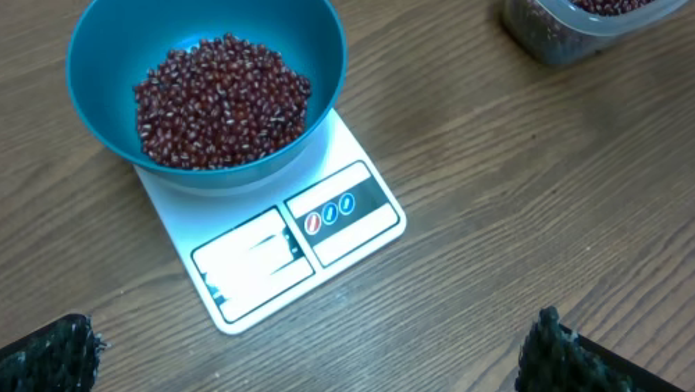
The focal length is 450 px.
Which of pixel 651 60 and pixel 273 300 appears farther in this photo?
pixel 651 60

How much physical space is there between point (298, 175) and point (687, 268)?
0.999 feet

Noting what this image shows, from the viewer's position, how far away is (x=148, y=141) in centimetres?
29.4

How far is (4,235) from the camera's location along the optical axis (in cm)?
30.8

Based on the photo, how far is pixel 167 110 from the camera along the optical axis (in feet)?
0.994

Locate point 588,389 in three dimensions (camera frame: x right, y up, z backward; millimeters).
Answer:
(41, -33, -81)

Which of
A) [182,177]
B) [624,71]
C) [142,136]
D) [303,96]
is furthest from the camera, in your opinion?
[624,71]

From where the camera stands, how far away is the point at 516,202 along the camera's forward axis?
0.365m

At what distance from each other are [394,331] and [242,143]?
16.5 cm

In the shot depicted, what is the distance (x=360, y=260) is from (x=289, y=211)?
0.063 metres

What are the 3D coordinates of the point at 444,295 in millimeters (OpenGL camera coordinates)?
(68, -71, -331)

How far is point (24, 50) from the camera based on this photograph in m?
0.368

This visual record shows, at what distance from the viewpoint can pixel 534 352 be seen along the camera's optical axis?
0.101m

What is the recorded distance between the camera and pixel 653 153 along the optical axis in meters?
0.397

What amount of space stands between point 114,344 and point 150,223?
3.37 inches

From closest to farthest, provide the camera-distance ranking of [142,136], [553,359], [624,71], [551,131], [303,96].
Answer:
[553,359] → [142,136] → [303,96] → [551,131] → [624,71]

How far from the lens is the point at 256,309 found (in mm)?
297

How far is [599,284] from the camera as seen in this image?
34.8 centimetres

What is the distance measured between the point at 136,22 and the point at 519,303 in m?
0.336

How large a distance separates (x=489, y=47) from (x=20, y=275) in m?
0.427

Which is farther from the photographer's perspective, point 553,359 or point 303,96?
point 303,96

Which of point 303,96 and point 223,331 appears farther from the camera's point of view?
point 303,96

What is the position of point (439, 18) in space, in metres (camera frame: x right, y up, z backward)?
(0.087, 0.169, -0.430)
